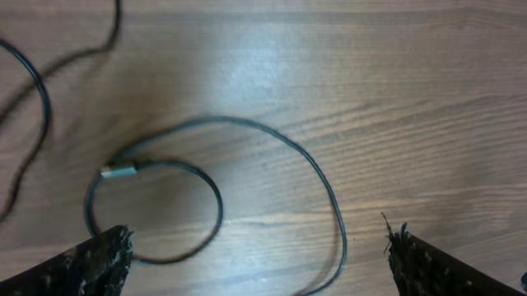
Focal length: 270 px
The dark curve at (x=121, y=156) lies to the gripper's left.
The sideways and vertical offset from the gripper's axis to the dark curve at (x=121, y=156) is 13.7 centimetres to the left and 4.7 centimetres down.
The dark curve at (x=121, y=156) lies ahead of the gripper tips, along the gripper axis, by 15.5 centimetres.
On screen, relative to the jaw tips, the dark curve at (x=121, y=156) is higher.
